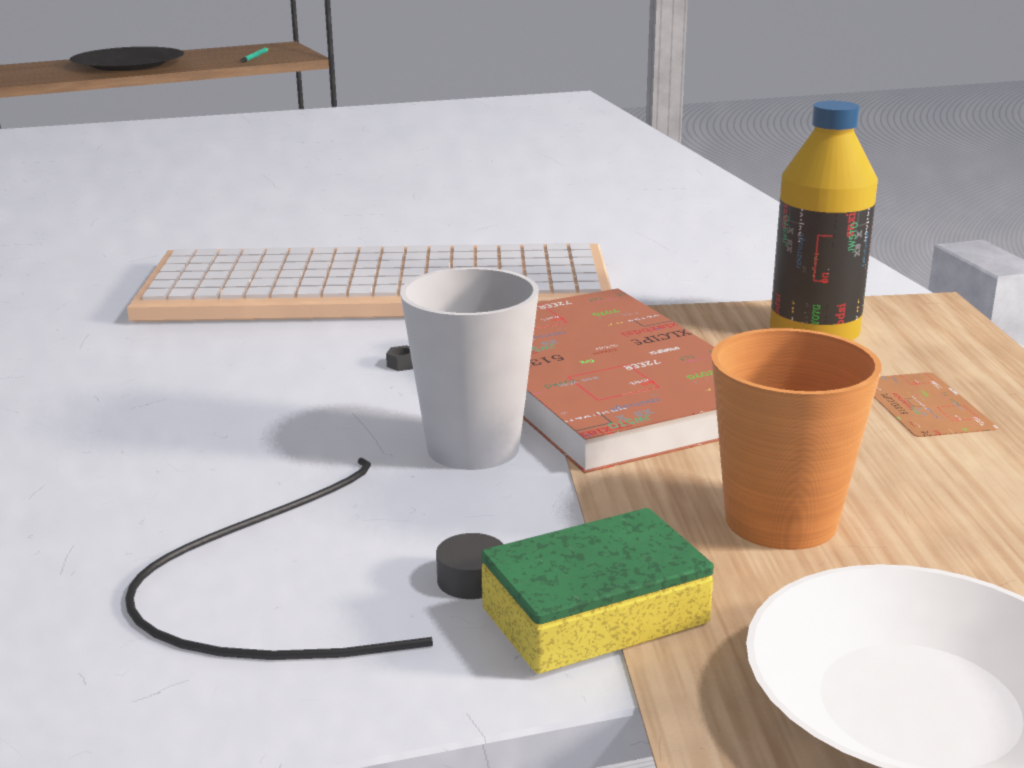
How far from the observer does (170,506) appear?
0.688 m

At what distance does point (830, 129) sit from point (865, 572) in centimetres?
37.1

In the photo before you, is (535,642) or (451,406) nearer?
(535,642)

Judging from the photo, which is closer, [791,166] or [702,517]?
[702,517]

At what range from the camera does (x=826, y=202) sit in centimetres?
84.1

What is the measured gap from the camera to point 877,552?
0.635m

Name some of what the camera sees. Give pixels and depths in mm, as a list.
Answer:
- nut (399, 358): 848 mm
- cup (789, 431): 601 mm

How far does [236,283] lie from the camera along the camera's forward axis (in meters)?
0.958

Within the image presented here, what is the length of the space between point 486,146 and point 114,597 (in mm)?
911

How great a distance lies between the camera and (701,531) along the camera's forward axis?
655 millimetres

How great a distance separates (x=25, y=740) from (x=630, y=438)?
1.165 feet

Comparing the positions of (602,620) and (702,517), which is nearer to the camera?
(602,620)

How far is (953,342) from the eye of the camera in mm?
884

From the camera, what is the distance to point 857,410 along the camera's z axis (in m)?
0.604

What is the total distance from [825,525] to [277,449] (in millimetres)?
319

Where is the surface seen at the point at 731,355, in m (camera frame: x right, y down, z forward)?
(0.113, -0.015, 0.653)

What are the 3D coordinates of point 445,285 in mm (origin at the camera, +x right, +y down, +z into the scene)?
(-39, -57, 739)

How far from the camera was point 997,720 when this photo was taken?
1.677 feet
